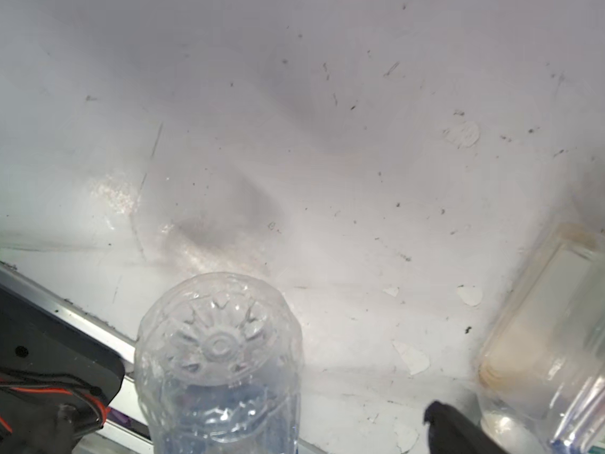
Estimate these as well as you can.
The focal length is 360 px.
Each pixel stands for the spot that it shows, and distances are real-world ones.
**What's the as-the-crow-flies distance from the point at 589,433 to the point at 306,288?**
13.6 centimeters

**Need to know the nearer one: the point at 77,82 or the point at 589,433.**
the point at 77,82

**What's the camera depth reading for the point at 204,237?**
16.3 centimeters

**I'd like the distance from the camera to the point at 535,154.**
19.0 centimeters

